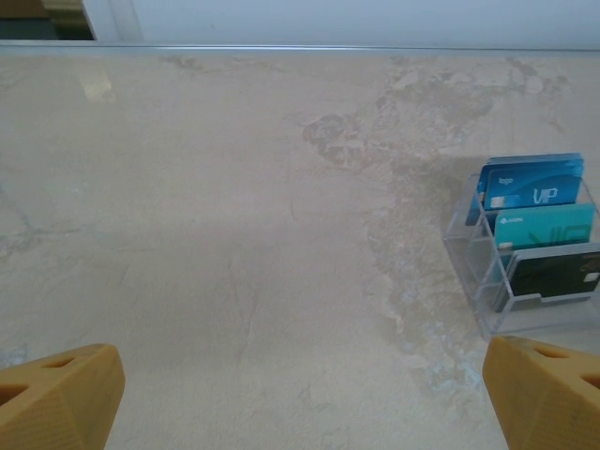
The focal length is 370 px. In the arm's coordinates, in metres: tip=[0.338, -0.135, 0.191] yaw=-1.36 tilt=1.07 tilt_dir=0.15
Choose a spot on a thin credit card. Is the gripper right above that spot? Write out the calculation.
Thin credit card: pixel (559, 224)
Where the gripper would land: (268, 430)
Offset right in the image: about 0.220 m
Offset up in the image: about 0.140 m
Image right, in the arm's axes = (cos(yaw), sin(yaw)) = (cos(-1.36), sin(-1.36)) = (0.209, -0.978)
Image up, in the arm's axes = (-sin(yaw), cos(yaw)) = (0.978, 0.209)
Move = offset right * image right + offset up * image up = 0.220 * (0.209, -0.978) + 0.140 * (0.978, 0.209) = (0.183, -0.186) m
Target = tip + move = (0.338, -0.135) + (0.183, -0.186) = (0.521, -0.321) m
Length of the move = sqrt(0.183^2 + (-0.186)^2) = 0.261 m
Lined up (within 0.02 m)? 0.261 >= 0.02, so no
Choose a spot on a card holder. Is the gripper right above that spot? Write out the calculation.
Card holder: pixel (502, 311)
Where the gripper would land: (268, 430)
Offset right in the image: about 0.164 m
Offset up in the image: about 0.074 m
Image right, in the arm's axes = (cos(yaw), sin(yaw)) = (cos(-1.36), sin(-1.36)) = (0.209, -0.978)
Image up, in the arm's axes = (-sin(yaw), cos(yaw)) = (0.978, 0.209)
Move = offset right * image right + offset up * image up = 0.164 * (0.209, -0.978) + 0.074 * (0.978, 0.209) = (0.107, -0.145) m
Target = tip + move = (0.338, -0.135) + (0.107, -0.145) = (0.445, -0.280) m
Length of the move = sqrt(0.107^2 + (-0.145)^2) = 0.180 m
Lined up (within 0.02 m)? 0.180 >= 0.02, so no
